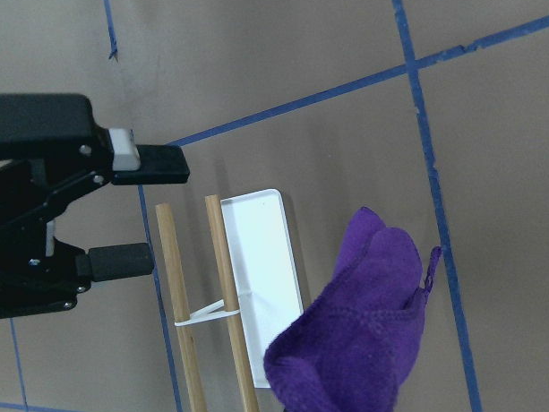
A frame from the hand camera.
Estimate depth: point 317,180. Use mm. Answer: 481 mm.
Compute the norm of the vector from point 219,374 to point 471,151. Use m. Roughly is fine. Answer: 0.43 m.
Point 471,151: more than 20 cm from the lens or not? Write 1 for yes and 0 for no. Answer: 1
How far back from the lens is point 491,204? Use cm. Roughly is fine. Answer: 40 cm.
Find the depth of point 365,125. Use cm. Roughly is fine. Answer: 45 cm.
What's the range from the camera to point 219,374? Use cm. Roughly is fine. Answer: 57 cm.
